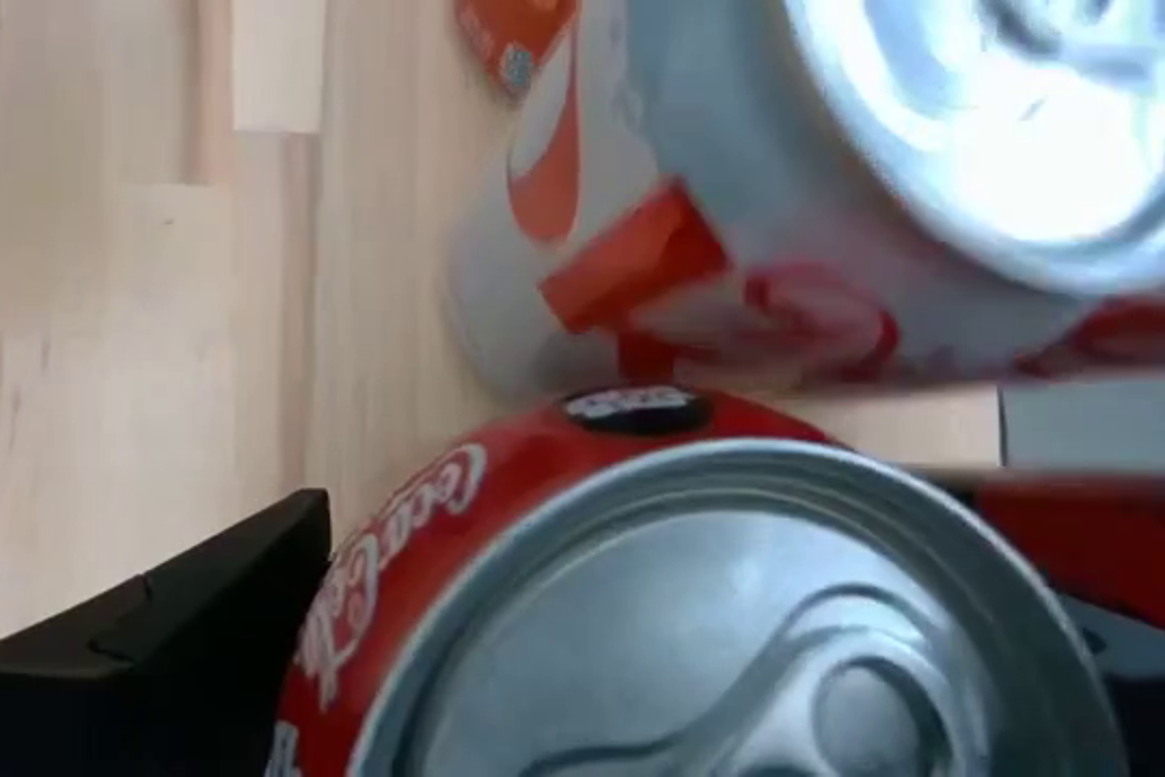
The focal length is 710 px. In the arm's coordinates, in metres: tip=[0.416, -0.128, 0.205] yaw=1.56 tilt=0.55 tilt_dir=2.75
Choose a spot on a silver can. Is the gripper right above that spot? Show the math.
Silver can: at (779, 238)
Going straight down, the gripper lands at: (413, 502)
Error right in the picture ≈ 0.004 m
Error up in the picture ≈ 0.025 m
Picture right, in the arm's axes = (cos(yaw), sin(yaw)) = (cos(1.56), sin(1.56)) = (0.011, 1.000)
Picture up, in the arm's axes = (-sin(yaw), cos(yaw)) = (-1.000, 0.011)
Move = error right · picture right + error up · picture up = 0.004 · (0.011, 1.000) + 0.025 · (-1.000, 0.011) = (-0.025, 0.004) m
Target = tip + move = (0.416, -0.128) + (-0.025, 0.004) = (0.391, -0.124) m
Length of the move = √((-0.025)² + 0.004²) = 0.025 m
Lined up (within 0.02 m)? 0.025 ≥ 0.02, so no
